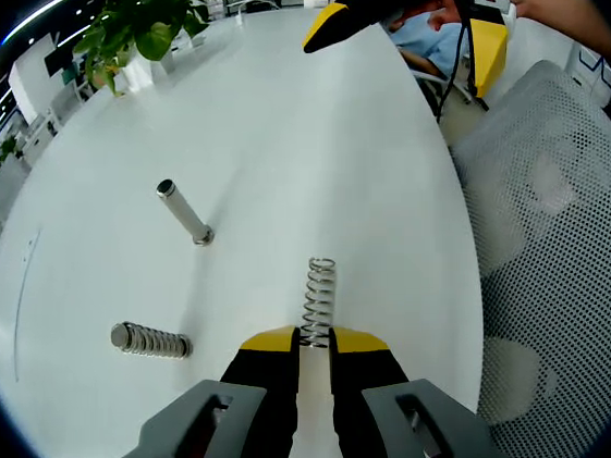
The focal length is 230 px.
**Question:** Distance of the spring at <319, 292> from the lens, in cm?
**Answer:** Approximately 13.3 cm

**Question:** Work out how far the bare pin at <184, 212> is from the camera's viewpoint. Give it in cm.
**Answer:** Approximately 12.5 cm

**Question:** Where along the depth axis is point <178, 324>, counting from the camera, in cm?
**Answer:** Approximately 12.5 cm

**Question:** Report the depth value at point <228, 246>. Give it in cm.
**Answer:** Approximately 15.2 cm

